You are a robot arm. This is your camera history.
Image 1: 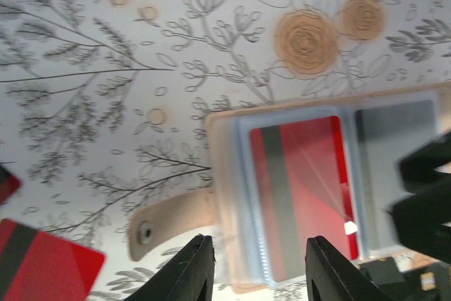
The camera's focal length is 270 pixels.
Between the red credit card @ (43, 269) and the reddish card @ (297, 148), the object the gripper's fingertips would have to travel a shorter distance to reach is the reddish card.
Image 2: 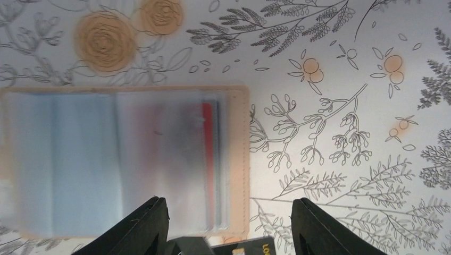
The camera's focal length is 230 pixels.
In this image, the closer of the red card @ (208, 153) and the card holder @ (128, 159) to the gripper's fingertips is the red card.
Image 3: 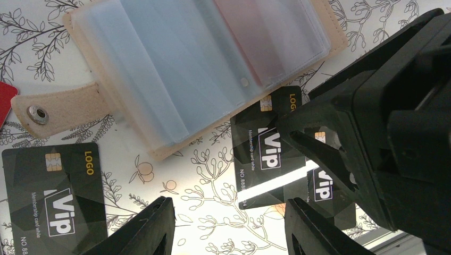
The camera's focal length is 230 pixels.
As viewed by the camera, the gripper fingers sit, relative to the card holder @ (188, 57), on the right.
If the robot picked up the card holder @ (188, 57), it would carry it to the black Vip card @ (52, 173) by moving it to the left in the frame.
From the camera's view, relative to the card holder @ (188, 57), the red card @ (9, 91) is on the left.
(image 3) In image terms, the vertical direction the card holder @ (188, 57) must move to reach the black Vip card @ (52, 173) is down.
